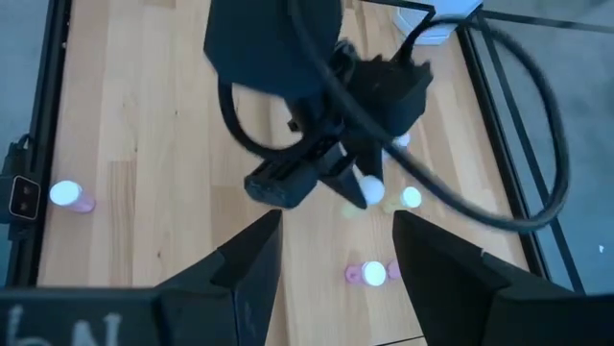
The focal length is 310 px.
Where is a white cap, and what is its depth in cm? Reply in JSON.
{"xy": [374, 270], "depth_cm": 34.9}
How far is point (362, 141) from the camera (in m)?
0.293
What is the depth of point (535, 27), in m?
2.222
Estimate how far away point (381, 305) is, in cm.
40.0
